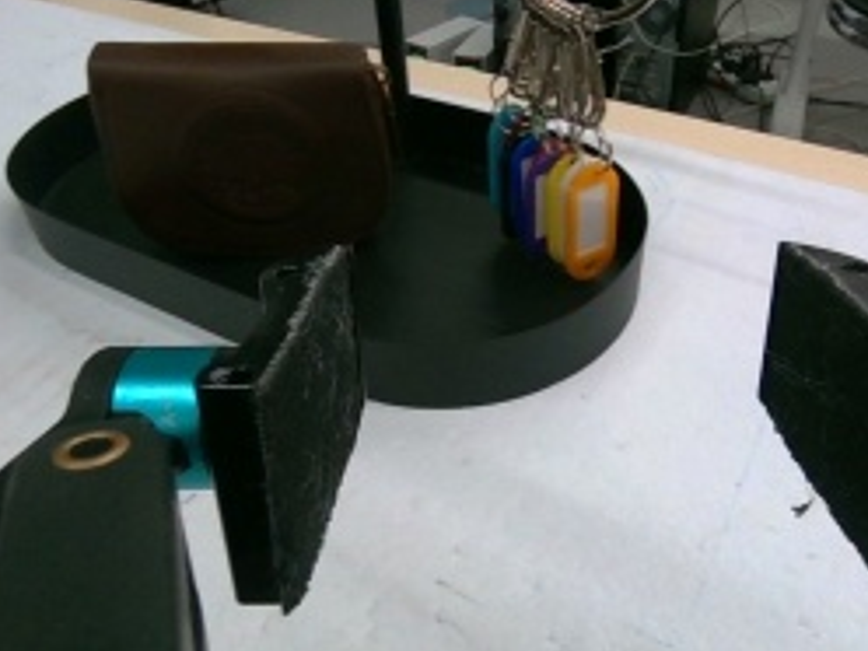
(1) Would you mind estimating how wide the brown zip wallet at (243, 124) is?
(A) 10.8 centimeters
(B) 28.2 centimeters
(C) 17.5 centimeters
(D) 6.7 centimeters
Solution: A
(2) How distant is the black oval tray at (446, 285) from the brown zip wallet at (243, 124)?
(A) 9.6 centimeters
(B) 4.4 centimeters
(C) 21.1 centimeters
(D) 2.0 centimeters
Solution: A
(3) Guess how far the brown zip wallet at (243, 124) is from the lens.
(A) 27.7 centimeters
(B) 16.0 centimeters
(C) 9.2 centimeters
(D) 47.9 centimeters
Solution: A
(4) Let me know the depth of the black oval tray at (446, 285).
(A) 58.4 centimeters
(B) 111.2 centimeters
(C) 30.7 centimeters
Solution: C
